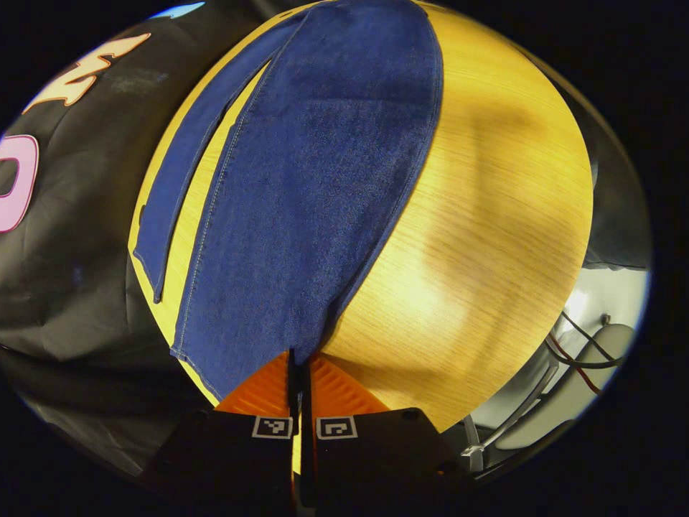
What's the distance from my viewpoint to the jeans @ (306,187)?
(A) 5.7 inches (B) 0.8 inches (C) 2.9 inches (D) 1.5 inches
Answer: A
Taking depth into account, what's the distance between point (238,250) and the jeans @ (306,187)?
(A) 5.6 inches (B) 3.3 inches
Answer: B
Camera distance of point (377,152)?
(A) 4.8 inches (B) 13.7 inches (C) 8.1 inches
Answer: A
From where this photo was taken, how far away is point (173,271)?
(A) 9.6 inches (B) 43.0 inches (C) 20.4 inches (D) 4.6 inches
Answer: A
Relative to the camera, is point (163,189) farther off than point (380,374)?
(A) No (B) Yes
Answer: B
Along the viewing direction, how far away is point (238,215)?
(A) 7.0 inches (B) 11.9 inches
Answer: A
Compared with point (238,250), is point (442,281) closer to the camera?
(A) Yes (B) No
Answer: A
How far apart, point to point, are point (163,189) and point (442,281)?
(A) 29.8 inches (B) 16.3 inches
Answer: B
